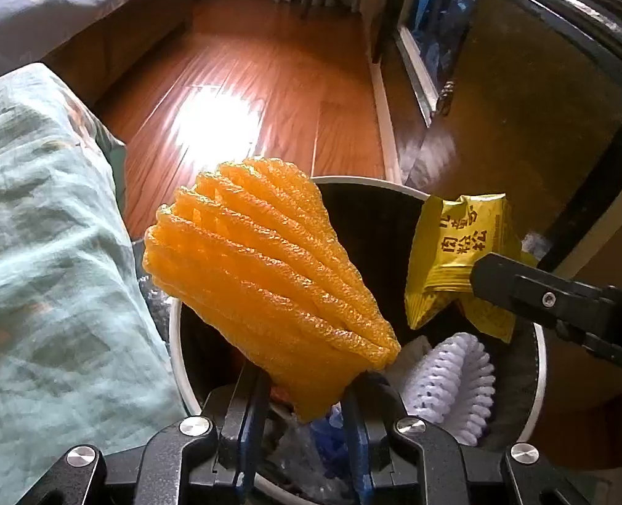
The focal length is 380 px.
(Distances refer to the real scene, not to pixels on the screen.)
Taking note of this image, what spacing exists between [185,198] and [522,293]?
117mm

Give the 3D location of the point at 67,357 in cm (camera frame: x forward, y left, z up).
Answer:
(11.0, 8.5, -3.7)

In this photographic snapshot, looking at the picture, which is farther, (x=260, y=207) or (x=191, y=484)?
(x=260, y=207)

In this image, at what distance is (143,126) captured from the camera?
0.972m

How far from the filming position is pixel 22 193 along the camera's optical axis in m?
0.149

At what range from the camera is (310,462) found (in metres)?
0.159

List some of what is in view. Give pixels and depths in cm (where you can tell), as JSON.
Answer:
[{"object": "trash bin", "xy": [540, 348], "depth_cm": 17.9}, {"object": "orange foam fruit net", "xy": [266, 286]}]

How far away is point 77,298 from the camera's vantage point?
4.84 inches

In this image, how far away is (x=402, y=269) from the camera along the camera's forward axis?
27.7 centimetres

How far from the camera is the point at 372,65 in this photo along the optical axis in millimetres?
1329

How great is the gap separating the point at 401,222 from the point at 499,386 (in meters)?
0.127

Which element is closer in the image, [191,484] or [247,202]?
[191,484]

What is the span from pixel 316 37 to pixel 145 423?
1.821 meters

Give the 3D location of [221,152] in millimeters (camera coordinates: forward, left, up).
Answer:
(947, 231, 260)

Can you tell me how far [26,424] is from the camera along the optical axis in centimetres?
9.2

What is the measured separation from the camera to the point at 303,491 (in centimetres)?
14.9

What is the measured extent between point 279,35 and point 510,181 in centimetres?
154.3
